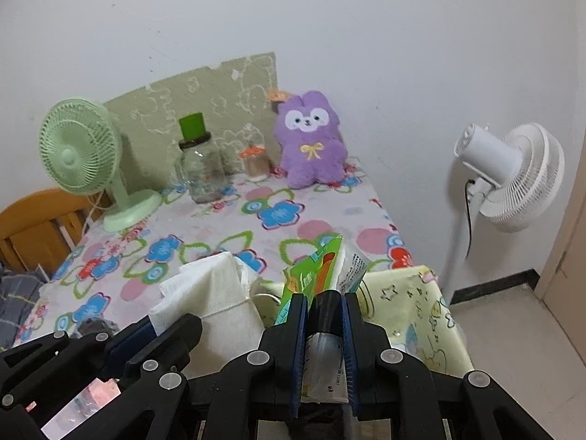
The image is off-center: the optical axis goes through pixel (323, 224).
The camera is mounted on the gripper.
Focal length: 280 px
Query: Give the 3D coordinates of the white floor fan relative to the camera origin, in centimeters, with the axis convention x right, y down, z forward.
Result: (44.9, -13.9, 51.9)
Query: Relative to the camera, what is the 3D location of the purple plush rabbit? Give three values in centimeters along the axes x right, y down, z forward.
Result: (-3.4, -20.0, 54.2)
